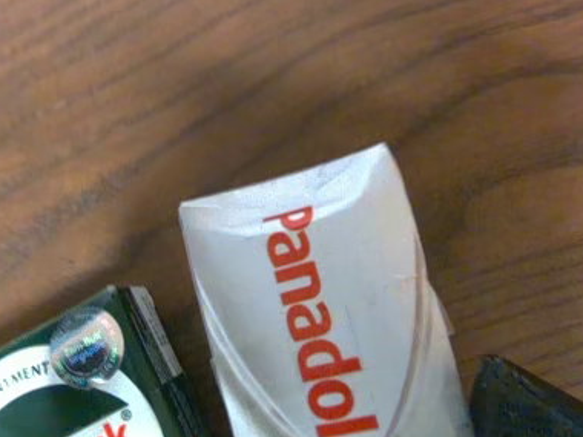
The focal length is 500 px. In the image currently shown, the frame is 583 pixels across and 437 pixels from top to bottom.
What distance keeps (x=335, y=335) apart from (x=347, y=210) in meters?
0.024

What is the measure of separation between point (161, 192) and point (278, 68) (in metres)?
0.048

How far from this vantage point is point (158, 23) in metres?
0.143

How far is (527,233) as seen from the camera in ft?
0.425

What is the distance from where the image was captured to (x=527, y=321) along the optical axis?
127 mm

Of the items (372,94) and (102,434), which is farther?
(372,94)

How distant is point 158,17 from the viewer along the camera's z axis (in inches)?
5.65

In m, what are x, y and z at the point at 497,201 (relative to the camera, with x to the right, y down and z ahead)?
(0.050, -0.004, 0.131)

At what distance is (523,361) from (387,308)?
0.163 feet

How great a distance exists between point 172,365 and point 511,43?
0.393ft

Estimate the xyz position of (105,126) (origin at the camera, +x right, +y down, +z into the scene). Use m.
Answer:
(-0.055, -0.027, 0.140)

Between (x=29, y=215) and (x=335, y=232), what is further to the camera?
(x=29, y=215)

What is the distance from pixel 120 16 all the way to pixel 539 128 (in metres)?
0.120

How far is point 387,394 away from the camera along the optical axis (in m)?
0.094

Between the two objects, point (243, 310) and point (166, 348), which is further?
point (166, 348)

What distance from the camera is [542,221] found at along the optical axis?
130 millimetres

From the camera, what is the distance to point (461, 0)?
13.8 centimetres

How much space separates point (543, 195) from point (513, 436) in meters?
0.064

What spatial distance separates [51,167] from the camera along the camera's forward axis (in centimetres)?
14.0

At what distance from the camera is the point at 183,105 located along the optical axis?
0.139 metres

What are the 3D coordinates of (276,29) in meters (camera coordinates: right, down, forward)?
(-0.004, -0.053, 0.141)
